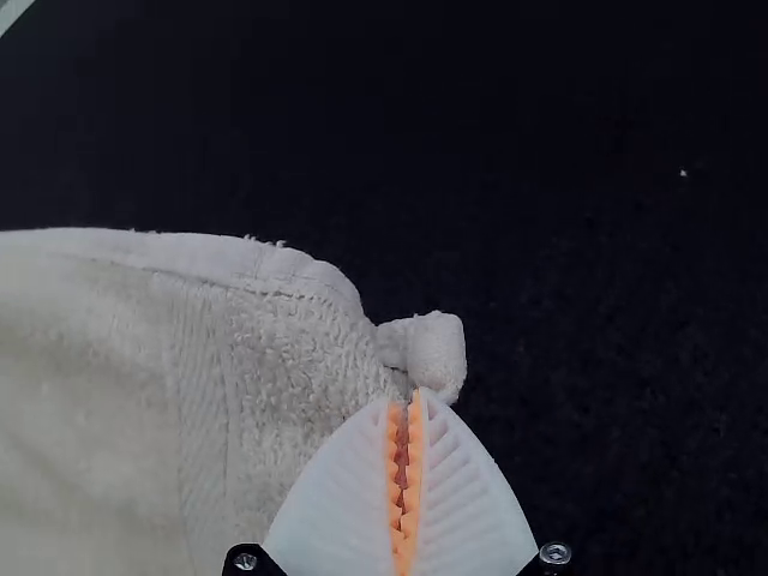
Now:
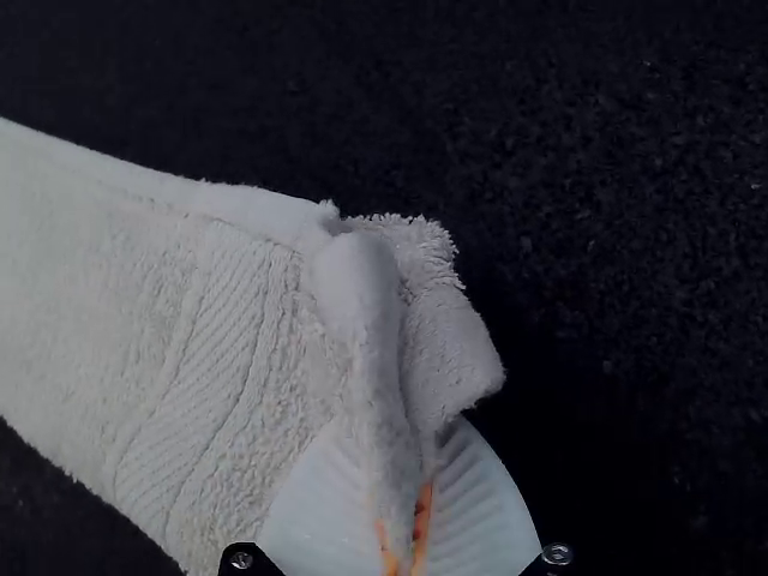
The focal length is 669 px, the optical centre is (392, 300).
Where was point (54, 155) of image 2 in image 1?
out of view
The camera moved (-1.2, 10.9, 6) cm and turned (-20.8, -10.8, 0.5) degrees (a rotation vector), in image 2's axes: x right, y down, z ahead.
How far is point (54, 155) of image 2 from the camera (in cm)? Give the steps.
In image 1: out of view, so can't triangulate
Depth by eye: about 21.8 cm
